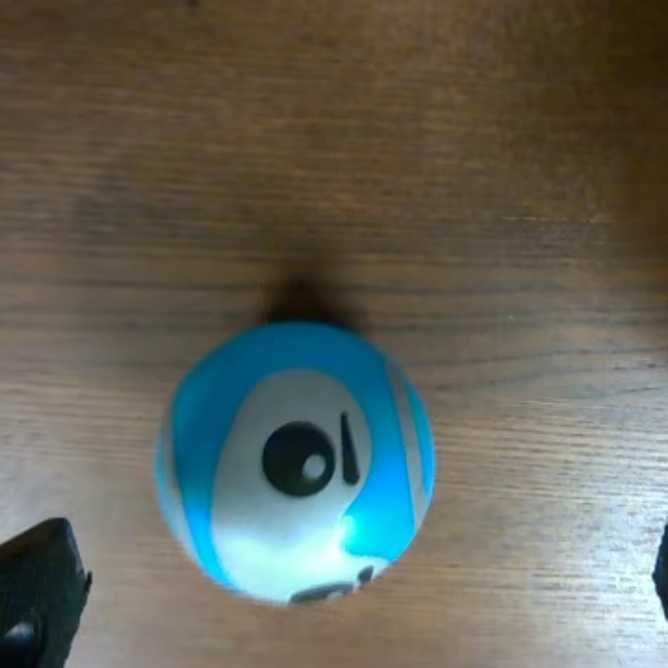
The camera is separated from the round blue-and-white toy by 11 centimeters.
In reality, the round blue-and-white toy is 5 centimeters wide.
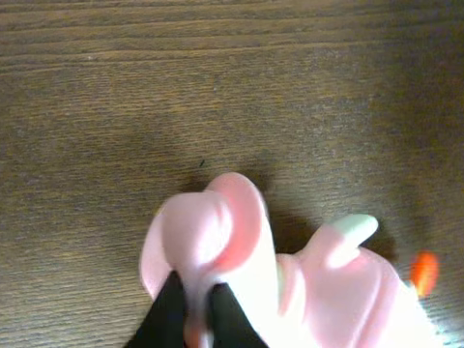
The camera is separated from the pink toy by 11 centimeters.
